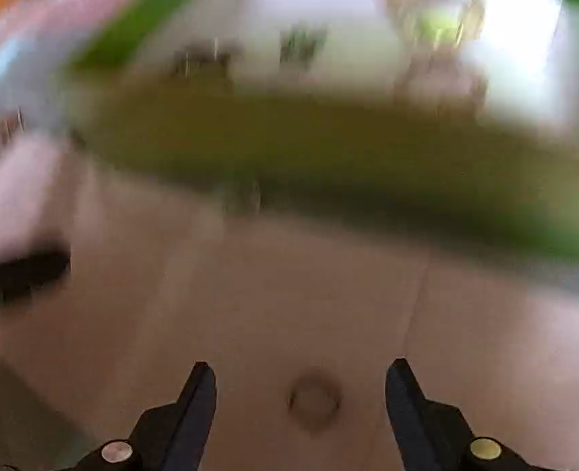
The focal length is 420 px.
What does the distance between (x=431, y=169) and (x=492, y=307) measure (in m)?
0.065

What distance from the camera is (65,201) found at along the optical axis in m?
0.231

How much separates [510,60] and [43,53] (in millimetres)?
451

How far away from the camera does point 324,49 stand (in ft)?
0.885

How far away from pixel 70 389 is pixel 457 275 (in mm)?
188

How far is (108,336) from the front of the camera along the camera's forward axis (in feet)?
0.604

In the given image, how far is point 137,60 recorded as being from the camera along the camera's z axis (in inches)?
9.68

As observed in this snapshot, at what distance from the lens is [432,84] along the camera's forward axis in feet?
0.775

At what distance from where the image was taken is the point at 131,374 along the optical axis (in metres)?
0.172

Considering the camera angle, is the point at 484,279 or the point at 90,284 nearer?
the point at 484,279

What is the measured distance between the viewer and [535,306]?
156 millimetres

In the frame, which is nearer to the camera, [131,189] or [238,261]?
[238,261]

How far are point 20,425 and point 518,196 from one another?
25.3 cm

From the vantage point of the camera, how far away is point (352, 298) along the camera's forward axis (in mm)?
174

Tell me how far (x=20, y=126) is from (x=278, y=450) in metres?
0.332

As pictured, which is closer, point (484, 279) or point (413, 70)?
point (484, 279)

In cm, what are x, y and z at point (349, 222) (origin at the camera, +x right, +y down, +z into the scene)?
(2.8, -0.6, 19.3)

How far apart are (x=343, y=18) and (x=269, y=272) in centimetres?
21.5

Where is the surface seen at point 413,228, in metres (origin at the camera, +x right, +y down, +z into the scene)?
(0.057, -0.004, 0.185)

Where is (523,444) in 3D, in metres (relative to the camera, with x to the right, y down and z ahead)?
(0.091, 0.080, 0.129)

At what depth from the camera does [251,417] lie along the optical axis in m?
0.155
